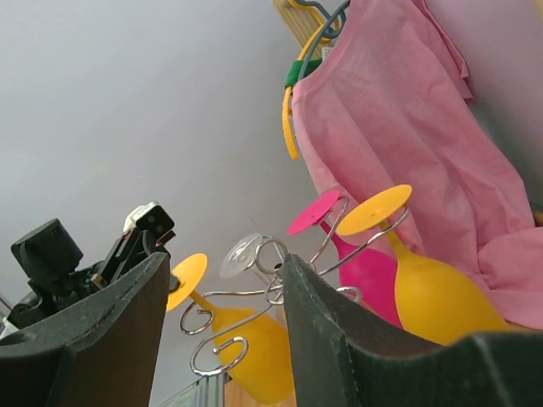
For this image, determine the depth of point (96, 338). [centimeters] 7.4 cm
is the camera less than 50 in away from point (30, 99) yep
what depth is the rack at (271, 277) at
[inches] 16.3 in
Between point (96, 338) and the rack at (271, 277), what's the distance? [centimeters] 34.6 cm
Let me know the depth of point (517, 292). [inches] 24.7 in
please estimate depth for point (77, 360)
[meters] 0.065 m
